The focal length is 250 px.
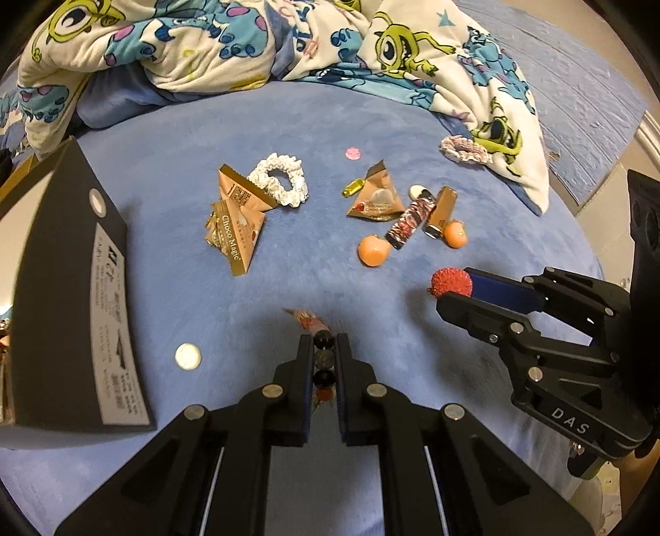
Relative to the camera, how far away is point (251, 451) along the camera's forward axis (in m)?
0.052

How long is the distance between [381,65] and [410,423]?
1.898 ft

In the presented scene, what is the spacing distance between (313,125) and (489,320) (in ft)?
1.038

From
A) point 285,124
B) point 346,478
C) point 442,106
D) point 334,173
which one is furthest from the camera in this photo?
point 442,106

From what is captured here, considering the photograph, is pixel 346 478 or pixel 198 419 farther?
pixel 346 478

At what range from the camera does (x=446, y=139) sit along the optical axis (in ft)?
0.950

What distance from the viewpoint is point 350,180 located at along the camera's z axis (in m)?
0.252

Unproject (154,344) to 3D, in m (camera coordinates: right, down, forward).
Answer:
(-0.127, 0.052, 0.155)

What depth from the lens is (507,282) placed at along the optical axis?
12.5 cm

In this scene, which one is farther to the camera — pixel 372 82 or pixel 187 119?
pixel 372 82

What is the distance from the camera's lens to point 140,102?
304mm

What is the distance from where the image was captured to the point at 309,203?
0.230 metres

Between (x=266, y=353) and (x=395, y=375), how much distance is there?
9.1 cm

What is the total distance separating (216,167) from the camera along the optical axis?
250mm

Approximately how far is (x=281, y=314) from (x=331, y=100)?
14.43 inches

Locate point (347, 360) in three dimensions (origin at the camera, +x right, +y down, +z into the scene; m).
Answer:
(0.009, 0.034, 0.096)

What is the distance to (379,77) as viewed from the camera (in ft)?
1.301
